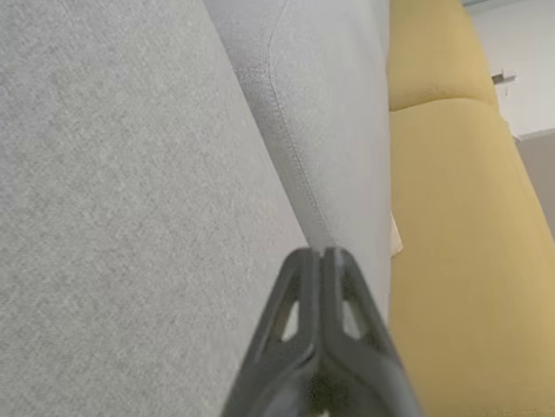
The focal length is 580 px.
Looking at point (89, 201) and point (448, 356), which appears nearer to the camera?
point (89, 201)

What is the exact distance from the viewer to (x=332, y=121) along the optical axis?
0.761 m

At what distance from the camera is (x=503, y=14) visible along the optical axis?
3.036 m

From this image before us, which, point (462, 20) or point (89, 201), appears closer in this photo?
point (89, 201)

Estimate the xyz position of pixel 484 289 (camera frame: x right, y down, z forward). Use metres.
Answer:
(0.377, 0.148, 1.025)

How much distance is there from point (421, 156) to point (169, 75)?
1266mm

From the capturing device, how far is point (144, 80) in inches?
10.76

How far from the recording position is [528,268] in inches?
41.02

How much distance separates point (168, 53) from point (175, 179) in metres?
0.074

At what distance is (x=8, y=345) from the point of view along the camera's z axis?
6.76 inches

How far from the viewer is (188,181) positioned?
0.289 meters

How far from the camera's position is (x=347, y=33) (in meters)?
0.995

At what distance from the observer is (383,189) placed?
3.579ft

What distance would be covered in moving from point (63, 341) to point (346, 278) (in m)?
0.129

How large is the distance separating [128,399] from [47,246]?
0.065 meters

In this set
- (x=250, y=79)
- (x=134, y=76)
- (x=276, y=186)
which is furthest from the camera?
(x=250, y=79)

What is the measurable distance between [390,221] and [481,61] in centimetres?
112.1

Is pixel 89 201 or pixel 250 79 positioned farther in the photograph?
pixel 250 79

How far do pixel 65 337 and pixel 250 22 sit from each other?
569 millimetres

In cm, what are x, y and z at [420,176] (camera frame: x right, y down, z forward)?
(35.6, -7.9, 140.7)

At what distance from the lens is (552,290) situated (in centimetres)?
100.2

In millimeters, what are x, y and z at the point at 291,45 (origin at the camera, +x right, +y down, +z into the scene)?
(18, -200, 709)

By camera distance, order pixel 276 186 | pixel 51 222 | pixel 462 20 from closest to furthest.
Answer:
1. pixel 51 222
2. pixel 276 186
3. pixel 462 20
